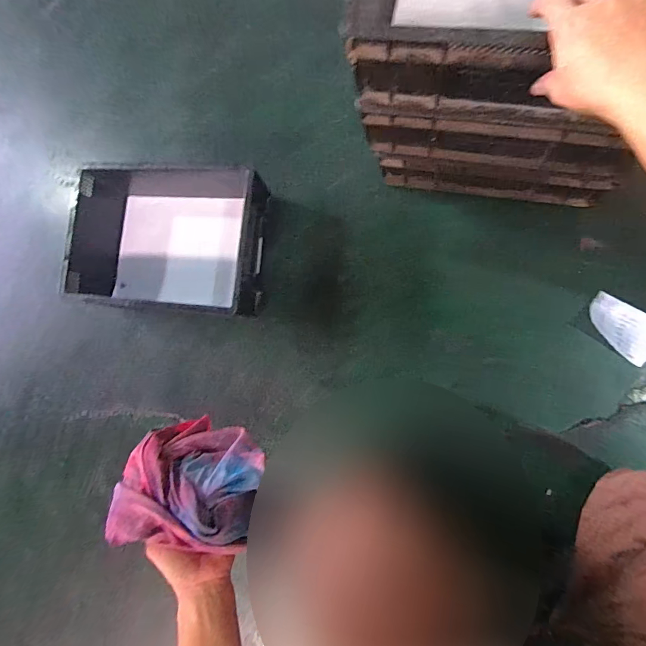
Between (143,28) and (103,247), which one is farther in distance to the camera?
(143,28)

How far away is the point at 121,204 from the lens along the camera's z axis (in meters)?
0.755

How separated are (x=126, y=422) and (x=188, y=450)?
383mm

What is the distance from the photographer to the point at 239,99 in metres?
0.757

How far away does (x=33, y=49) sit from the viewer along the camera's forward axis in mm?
848

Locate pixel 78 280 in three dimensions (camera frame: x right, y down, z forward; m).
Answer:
(-0.443, -0.076, 0.687)

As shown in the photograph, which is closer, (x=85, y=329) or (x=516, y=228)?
(x=516, y=228)

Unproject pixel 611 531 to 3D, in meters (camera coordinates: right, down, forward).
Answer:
(0.346, 0.250, 0.455)

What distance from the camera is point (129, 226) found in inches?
29.99

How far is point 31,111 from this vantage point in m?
0.818

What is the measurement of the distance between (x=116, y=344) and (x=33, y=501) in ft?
1.204

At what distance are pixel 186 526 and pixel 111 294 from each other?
54.1cm

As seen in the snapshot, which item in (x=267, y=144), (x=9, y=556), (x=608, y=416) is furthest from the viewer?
(x=9, y=556)

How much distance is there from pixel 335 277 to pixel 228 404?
306 millimetres

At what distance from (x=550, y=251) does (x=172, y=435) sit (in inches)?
24.80

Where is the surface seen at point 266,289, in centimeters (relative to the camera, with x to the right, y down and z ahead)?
(-10.4, -6.2, 70.1)

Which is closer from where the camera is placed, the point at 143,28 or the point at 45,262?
the point at 143,28

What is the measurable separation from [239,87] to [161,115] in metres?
0.181

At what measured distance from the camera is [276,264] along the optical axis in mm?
696

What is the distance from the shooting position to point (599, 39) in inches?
10.23

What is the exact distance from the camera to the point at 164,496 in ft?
1.226

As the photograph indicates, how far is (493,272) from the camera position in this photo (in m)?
0.666

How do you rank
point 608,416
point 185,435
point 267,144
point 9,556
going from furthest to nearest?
1. point 9,556
2. point 267,144
3. point 608,416
4. point 185,435
